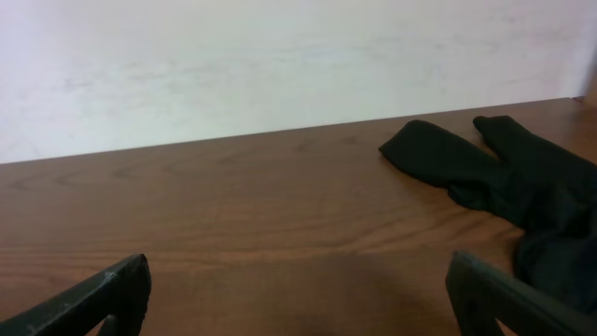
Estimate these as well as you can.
### Would the hand remain short of the black garment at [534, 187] following a 400 mm forward move along its axis? (Y/N)
N

### How far do the fingertips need to slide left or right to match up with the black garment in millimeters? Just the number. Count right as positive.
253

